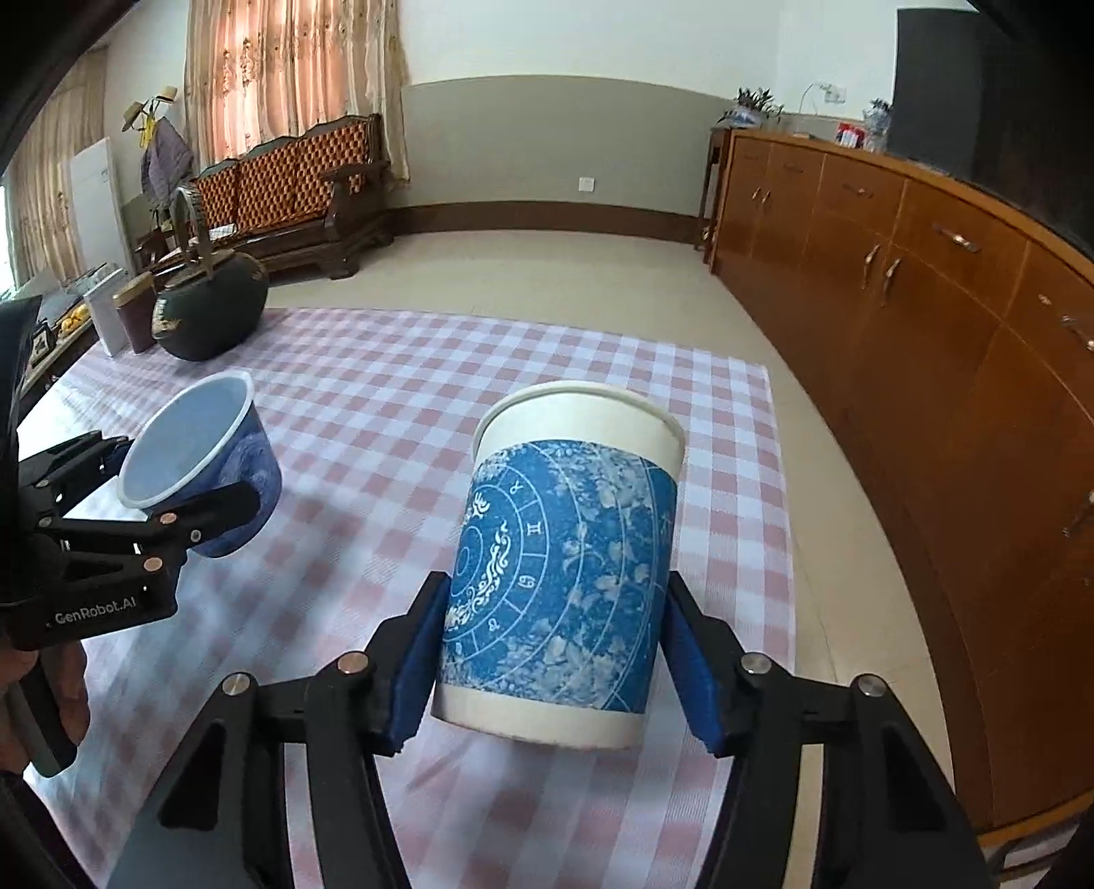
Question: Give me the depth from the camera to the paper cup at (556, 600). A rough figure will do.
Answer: around 0.08 m

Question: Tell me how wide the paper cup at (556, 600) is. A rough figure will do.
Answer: around 0.05 m

